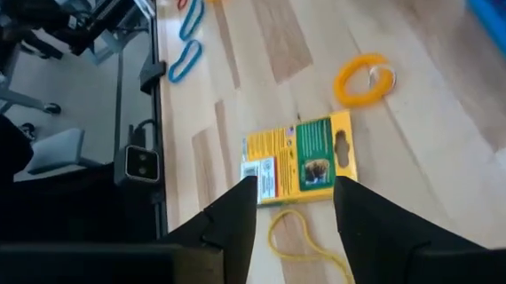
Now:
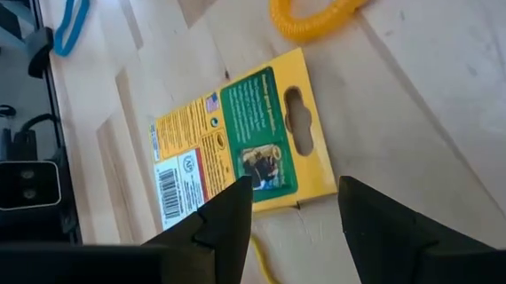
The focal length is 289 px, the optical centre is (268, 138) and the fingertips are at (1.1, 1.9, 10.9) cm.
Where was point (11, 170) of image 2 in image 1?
[134, 152]
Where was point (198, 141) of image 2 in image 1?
[276, 152]
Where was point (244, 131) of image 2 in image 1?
[308, 150]
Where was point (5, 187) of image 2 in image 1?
[131, 162]
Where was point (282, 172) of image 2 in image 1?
[328, 175]
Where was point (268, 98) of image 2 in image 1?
[326, 133]
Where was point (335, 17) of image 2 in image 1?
[370, 98]
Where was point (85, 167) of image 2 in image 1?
[178, 160]
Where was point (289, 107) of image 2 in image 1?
[337, 140]
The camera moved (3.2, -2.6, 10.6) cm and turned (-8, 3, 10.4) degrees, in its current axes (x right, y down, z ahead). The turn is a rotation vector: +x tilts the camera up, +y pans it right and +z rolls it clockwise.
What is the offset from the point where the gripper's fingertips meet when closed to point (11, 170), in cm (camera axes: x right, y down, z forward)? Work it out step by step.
In image 1: (134, 152)
Lens distortion: small
Corrected for the turn = (134, 152) rotated by (8, -3, -10.4) degrees = (117, 138)
Parallax in x = 117 − 11 = 106 px
Pixels from centre = 117 − 268 = -151 px
Depth = (focal length × move right − pixels from centre × move ahead) ÷ parallax = (289 × 3.2 − (-151) × 10.6) ÷ 106 = (924.8 − (-1600.6)) ÷ 106 = 2525.4 ÷ 106 = 23.8 cm
Right of the camera ≈ -21.5 cm
Down from the camera ≈ 2.7 cm
Offset = (right, down, depth) − fingertips = (-21.5, 2.7, 23.8) − (1.1, 1.9, 10.9) = (-22.6, 0.8, 12.9) cm
Between the fingers? no
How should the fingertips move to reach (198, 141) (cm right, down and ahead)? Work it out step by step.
In image 1: (276, 152)
Lens distortion: small
Corrected for the turn = (276, 152) rotated by (8, -3, -10.4) degrees = (260, 111)
Parallax in x = 260 − 198 = 62 px
Pixels from centre = 260 − 268 = -8 px
Depth = (focal length × move right − pixels from centre × move ahead) ÷ parallax = (289 × 3.2 − (-8) × 10.6) ÷ 62 = (924.8 − (-84.8)) ÷ 62 = 1009.6 ÷ 62 = 16.3 cm
Right of the camera = (x − centre x) × depth ÷ focal length = (198 − 268) × 16.3 ÷ 289 = -3.9 cm
Down from the camera = (y − centre y) × depth ÷ focal length = (141 − 138) × 16.3 ÷ 289 = 0.2 cm
Offset = (right, down, depth) − fingertips = (-3.9, 0.2, 16.3) − (1.1, 1.9, 10.9) = (-5.0, -1.7, 5.4) cm
Between the fingers? no
